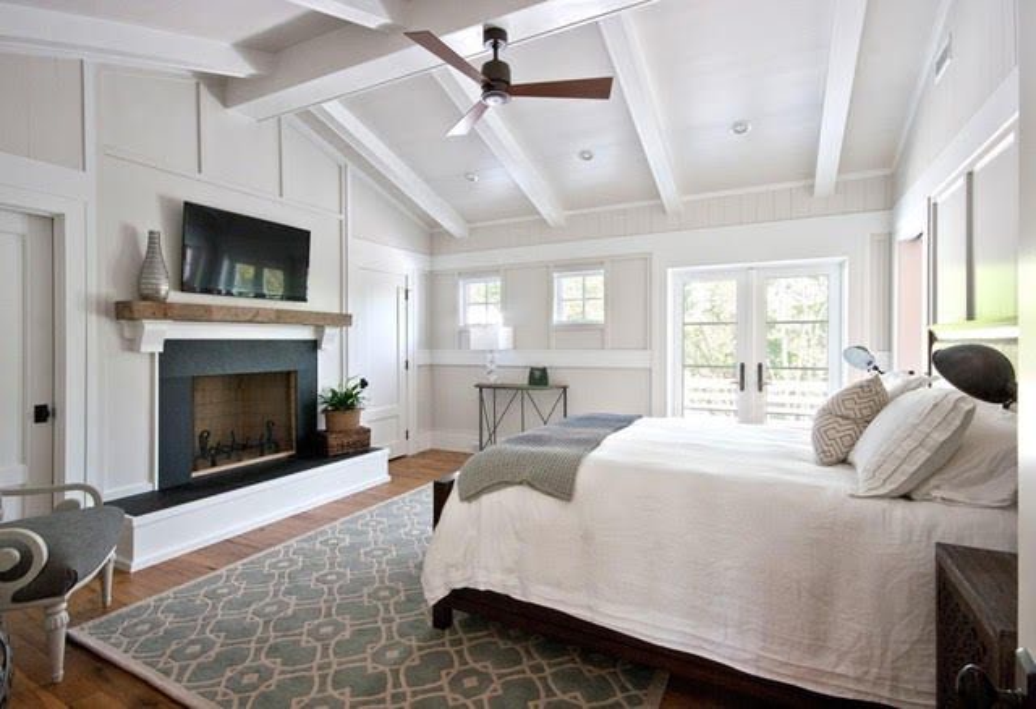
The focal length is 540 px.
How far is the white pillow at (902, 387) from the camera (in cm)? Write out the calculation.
Endpoints: (887, 394), (930, 377)
Physical span ≈ 20.4 cm
Apparent span = √((930 − 887)² + (394 − 377)²) = 46 px
Distance = focal length × physical span ÷ apparent span = 540 × 20.4 ÷ 46 = 239.5 cm
